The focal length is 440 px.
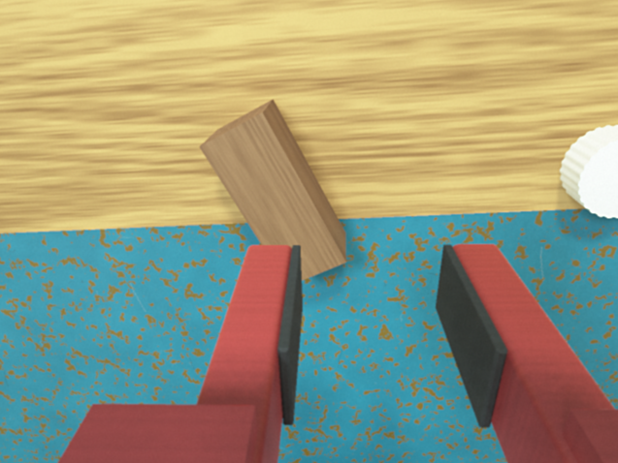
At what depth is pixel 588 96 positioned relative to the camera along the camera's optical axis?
212mm

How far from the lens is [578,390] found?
6.1 cm

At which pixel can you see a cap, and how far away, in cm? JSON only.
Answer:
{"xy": [595, 171], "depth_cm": 20.8}

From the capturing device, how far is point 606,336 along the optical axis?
0.902ft

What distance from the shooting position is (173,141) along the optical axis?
23.6 centimetres

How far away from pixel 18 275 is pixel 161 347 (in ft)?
0.335

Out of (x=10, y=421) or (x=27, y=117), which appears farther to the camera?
(x=10, y=421)

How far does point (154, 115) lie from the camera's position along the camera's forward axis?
23.1 centimetres

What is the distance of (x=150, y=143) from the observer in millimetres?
238

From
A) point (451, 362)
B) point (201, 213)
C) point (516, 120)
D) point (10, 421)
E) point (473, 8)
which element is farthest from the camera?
point (10, 421)

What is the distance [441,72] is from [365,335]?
16.6cm

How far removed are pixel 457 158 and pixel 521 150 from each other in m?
0.032

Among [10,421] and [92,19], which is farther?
[10,421]

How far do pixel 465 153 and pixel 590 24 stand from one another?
0.252 ft

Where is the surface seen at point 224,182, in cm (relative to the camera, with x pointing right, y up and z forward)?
(-4.0, 2.3, 20.8)

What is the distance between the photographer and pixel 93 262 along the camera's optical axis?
0.902 feet

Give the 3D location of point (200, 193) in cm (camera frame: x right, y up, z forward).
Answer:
(-6.2, 2.2, 24.9)

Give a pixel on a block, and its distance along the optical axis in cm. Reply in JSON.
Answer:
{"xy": [276, 188], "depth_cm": 20.8}

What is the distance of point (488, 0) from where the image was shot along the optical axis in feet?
0.647
